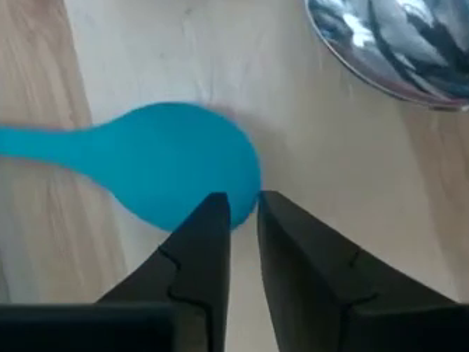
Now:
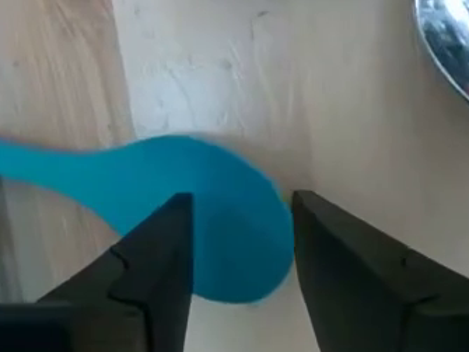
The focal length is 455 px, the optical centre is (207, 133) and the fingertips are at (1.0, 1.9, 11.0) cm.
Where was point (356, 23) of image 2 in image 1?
[263, 12]
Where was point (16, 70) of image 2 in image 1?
out of view
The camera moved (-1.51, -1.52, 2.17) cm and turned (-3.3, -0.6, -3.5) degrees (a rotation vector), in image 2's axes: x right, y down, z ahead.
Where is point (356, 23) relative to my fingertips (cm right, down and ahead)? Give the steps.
In image 1: (263, 12)
Lens distortion: small
Corrected for the turn = (263, 12) rotated by (3.3, 0.6, 3.5) degrees = (277, -13)
Disparity in x = 277 − 356 = -79 px
Pixels from centre = 277 − 207 = 70 px
Depth = (focal length × move right − pixels from centre × move ahead) / disparity = (455 × (-1.51) − 70 × 2.17) / (-79) = (-687.05 − 151.9) / (-79) = -838.95 / (-79) = 10.6 cm
Right of the camera = (x − centre x) × depth / focal length = (356 − 207) × 10.6 / 455 = 3.5 cm
Down from the camera = (y − centre y) × depth / focal length = (23 − 133) × 10.6 / 455 = -2.6 cm
Offset = (right, down, depth) − fingertips = (3.5, -2.6, 10.6) − (1.0, 1.9, 11.0) = (2.5, -4.5, -0.4) cm
Is that point where the fingertips would close? no
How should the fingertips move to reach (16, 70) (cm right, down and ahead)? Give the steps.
In image 1: out of view, so can't triangulate
Estimated depth ≈ 12.7 cm
Right of the camera = (x − centre x) × depth / focal length = (16 − 207) × 12.7 / 455 = -5.3 cm
Down from the camera = (y − centre y) × depth / focal length = (70 − 133) × 12.7 / 455 = -1.8 cm
Offset = (right, down, depth) − fingertips = (-5.3, -1.8, 12.7) − (1.0, 1.9, 11.0) = (-6.3, -3.7, 1.7) cm
Is that point where the fingertips would close? no
